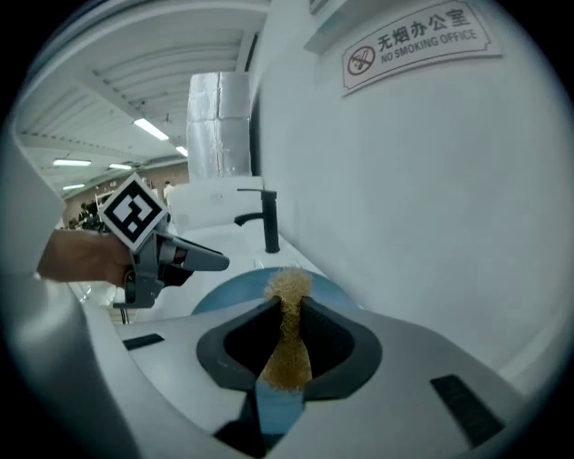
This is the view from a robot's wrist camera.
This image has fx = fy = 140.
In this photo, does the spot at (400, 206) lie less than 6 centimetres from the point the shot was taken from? No.
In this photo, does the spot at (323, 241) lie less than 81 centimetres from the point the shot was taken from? Yes.
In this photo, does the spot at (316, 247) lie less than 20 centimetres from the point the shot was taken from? No.
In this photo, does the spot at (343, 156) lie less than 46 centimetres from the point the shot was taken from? Yes.
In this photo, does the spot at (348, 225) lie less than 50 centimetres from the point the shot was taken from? Yes.
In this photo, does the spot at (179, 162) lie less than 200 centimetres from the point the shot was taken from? No.
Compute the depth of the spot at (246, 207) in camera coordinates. About 73.4 centimetres.
